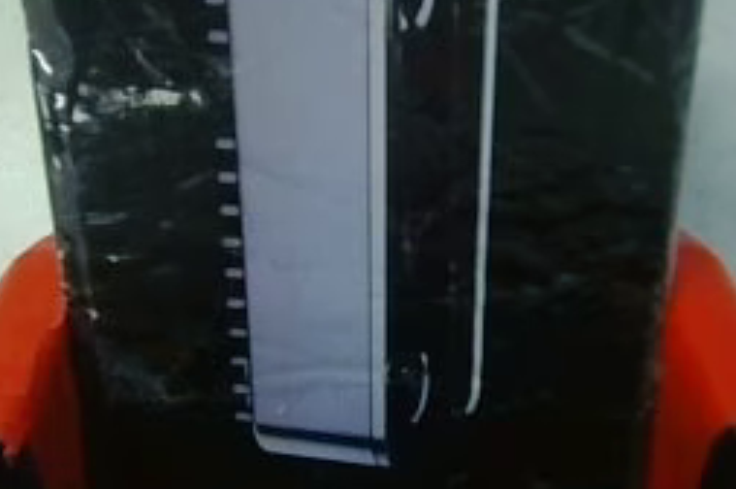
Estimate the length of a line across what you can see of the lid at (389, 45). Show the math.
Real size ~ 6.2 cm
Edges: (33, 45), (693, 45)
Size in pixels = 693 - 33 = 660 px
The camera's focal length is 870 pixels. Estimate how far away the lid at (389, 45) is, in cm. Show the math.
Depth = focal length * real size / size in pixels = 870 * 6.2 / 660 = 8.2 cm
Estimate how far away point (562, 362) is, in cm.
9.2
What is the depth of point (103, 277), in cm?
9.2
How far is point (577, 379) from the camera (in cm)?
9.3
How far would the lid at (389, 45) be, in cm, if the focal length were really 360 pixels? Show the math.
Depth = focal length * real size / size in pixels = 360 * 6.2 / 660 = 3.4 cm
